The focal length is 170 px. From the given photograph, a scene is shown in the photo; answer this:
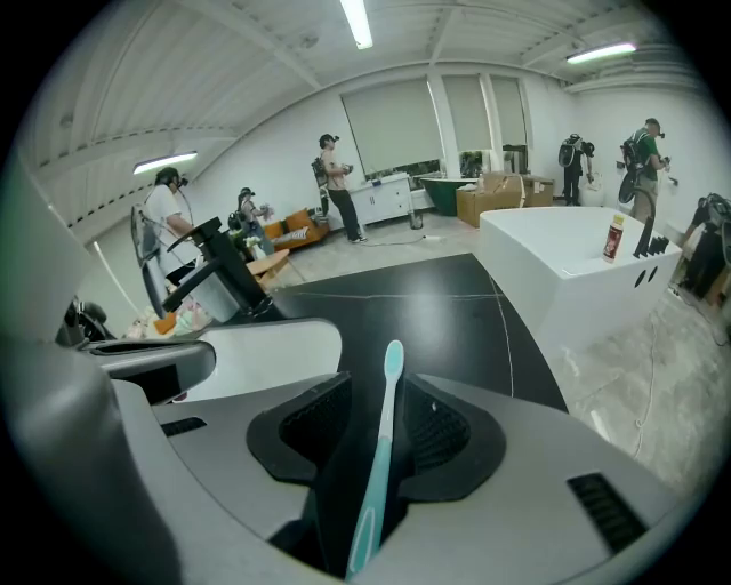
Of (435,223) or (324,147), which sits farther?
(435,223)

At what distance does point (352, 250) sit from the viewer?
242.1 centimetres

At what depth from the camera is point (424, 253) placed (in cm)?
181.9

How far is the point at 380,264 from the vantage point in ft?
6.141

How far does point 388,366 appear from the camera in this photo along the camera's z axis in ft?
0.462

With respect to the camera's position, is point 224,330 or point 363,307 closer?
point 363,307

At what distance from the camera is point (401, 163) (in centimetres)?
272.4

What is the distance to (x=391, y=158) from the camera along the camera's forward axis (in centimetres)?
267.1

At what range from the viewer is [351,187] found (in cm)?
295.9

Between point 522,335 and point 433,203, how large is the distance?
339.0 centimetres

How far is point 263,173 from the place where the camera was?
2.728 meters

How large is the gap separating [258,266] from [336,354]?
196.3cm

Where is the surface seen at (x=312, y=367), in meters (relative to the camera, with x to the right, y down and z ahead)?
(-0.068, 0.083, 0.173)

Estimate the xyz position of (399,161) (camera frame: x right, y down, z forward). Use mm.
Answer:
(445, -2369, 2703)

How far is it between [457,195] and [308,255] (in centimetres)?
253.5

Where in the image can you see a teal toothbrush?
[386,423]

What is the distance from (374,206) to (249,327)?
2.833 m
